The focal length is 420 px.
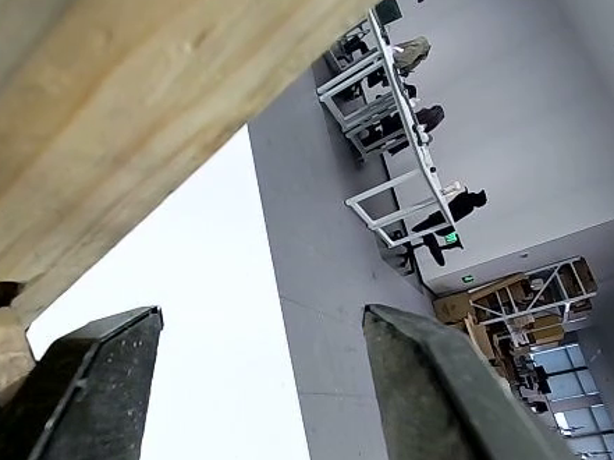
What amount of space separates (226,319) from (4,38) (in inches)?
12.76

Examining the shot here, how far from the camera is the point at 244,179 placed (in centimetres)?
50.0

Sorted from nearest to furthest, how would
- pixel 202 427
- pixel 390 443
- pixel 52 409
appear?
pixel 52 409
pixel 390 443
pixel 202 427

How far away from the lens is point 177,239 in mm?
347

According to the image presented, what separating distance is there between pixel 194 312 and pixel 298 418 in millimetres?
159

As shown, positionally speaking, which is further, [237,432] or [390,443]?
[237,432]

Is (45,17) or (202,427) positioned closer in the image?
(45,17)

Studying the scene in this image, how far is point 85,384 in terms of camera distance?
5.5cm

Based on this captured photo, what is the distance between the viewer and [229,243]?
1.357ft

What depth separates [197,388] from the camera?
11.52 inches

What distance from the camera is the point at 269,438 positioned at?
341 millimetres

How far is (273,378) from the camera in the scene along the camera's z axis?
386mm

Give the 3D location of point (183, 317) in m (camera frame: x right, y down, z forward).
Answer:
(-0.095, 0.066, 0.312)

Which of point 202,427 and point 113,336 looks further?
point 202,427

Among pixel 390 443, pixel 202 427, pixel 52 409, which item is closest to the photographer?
pixel 52 409

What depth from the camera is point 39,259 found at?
0.209 feet

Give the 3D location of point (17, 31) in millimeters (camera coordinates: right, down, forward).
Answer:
(-36, -24, 53)

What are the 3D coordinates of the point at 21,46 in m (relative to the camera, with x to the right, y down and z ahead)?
(-0.035, -0.022, 0.053)

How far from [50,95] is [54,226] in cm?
1.8

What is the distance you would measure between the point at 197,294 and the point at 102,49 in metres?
0.30

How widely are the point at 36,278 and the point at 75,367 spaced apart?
1.9 cm

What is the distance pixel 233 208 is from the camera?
1.474 feet
